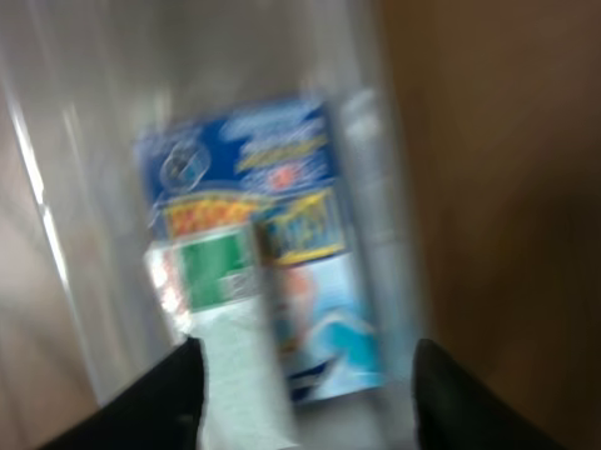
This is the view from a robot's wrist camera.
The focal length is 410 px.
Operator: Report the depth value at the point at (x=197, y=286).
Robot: about 208 millimetres
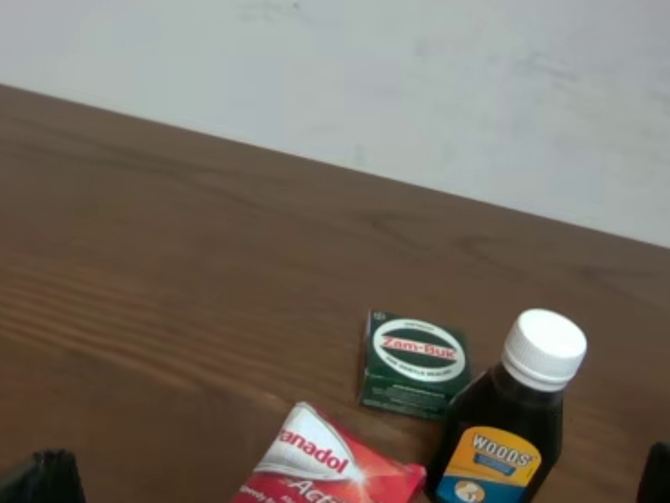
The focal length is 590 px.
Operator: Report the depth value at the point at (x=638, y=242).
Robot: about 599 millimetres
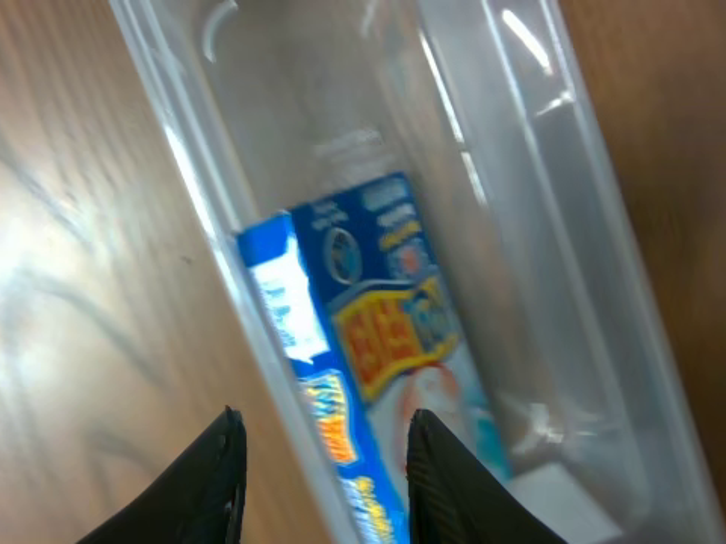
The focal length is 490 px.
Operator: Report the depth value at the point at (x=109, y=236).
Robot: about 245 millimetres
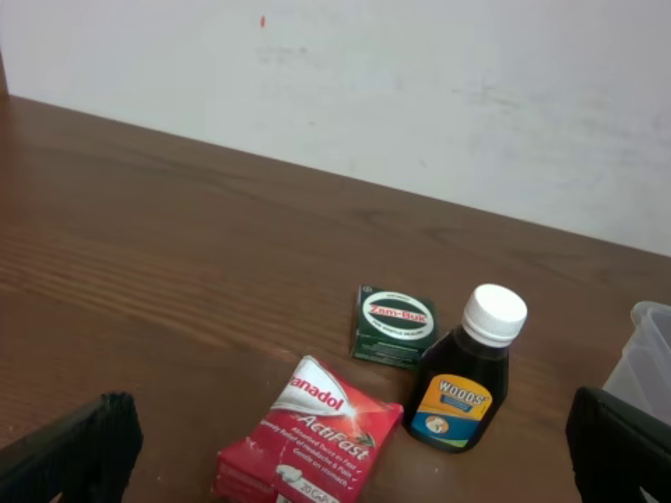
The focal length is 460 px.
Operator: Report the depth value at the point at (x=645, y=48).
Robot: about 487 millimetres
